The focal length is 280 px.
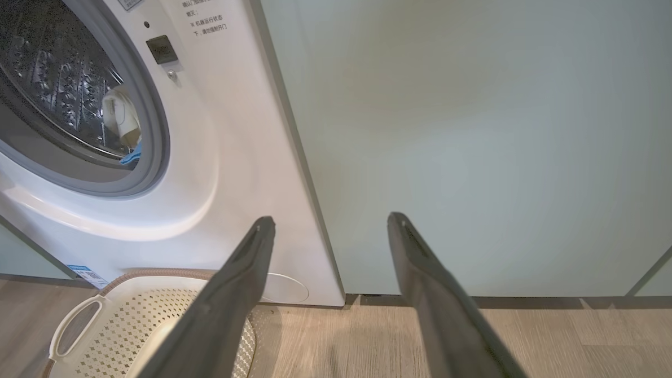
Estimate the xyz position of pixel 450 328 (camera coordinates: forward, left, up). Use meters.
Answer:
(0.067, -0.028, -0.034)

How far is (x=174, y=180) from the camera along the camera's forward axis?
1.163 ft

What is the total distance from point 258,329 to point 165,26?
50.1 cm

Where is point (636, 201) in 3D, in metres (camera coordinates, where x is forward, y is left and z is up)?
(0.273, -0.307, -0.013)

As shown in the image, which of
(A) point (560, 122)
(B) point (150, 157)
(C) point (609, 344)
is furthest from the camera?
(C) point (609, 344)

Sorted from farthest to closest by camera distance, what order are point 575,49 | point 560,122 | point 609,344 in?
point 609,344, point 560,122, point 575,49

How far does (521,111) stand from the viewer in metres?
0.227

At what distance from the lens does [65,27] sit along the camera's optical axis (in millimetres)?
481

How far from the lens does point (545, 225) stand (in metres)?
0.308

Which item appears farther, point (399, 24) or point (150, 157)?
point (150, 157)

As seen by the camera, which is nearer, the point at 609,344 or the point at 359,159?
the point at 359,159

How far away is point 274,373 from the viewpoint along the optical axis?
0.456 metres

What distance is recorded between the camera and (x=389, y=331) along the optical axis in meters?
0.479

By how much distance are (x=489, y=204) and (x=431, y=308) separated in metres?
0.262

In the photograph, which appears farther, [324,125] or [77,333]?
[77,333]

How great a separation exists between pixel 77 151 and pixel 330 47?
1.513 ft

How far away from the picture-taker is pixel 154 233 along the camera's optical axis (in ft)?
1.398

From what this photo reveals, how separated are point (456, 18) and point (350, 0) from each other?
0.075 m

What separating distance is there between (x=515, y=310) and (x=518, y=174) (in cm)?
33.2

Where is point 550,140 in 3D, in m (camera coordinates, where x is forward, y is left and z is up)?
(0.241, -0.189, 0.043)

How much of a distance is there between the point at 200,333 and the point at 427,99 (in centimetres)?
22.5

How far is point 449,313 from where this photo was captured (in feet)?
0.229

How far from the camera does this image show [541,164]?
0.257 meters
